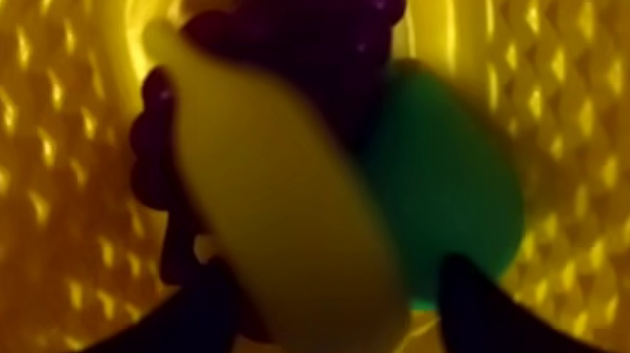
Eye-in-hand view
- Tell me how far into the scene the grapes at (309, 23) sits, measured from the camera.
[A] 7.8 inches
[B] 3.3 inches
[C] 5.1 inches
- [C]
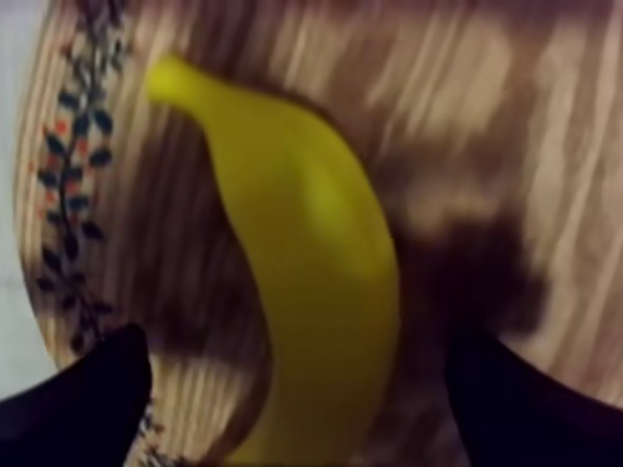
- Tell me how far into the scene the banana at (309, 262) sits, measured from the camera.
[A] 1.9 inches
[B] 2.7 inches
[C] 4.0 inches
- [C]
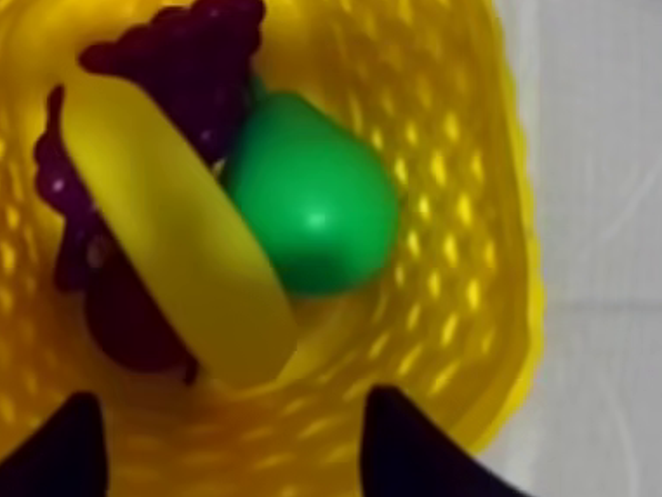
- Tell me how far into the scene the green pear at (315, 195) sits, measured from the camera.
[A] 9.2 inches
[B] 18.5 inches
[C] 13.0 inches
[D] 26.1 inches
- [A]
